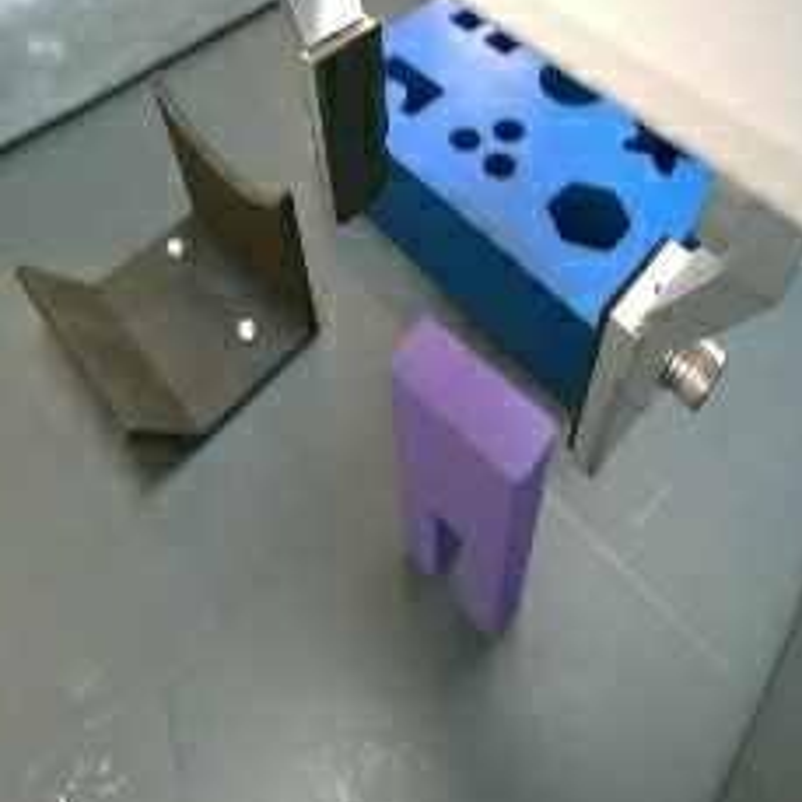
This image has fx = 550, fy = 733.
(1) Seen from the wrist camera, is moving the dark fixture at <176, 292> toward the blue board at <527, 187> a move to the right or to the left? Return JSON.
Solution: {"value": "right"}
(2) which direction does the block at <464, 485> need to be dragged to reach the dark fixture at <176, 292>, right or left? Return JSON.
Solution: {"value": "left"}
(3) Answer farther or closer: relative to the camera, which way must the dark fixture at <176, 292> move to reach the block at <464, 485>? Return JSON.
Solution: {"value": "closer"}
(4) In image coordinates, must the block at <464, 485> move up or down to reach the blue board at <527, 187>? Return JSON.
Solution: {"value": "up"}
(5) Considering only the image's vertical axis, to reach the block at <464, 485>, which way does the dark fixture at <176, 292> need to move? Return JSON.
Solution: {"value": "down"}
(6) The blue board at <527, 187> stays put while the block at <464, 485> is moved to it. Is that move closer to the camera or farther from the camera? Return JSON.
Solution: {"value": "farther"}
